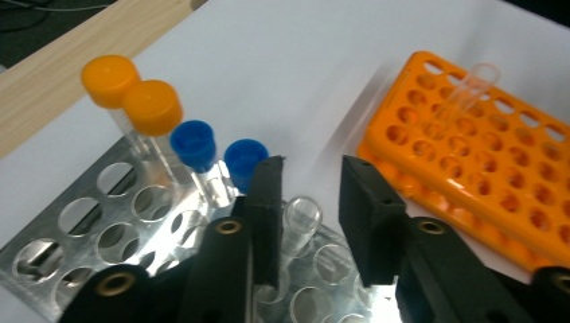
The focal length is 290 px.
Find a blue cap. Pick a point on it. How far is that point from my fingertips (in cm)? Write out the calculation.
Where the fingertips would meet: pixel (309, 181), depth ≈ 11.4 cm
Blue cap: pixel (192, 143), depth ≈ 11.0 cm
Forward = object depth - fingertip depth = 11.0 - 11.4 = -0.4 cm
Right of the fingertips ≈ -4.4 cm
Down from the fingertips ≈ -1.4 cm
Distance = √(forward² + right² + down²) = √((-0.4)² + (-4.4)² + (-1.4)²) = 4.6 cm
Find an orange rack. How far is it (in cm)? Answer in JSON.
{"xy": [485, 175], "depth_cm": 21.2}
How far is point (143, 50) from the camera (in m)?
0.31
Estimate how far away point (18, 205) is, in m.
0.21
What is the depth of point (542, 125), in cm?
24.2
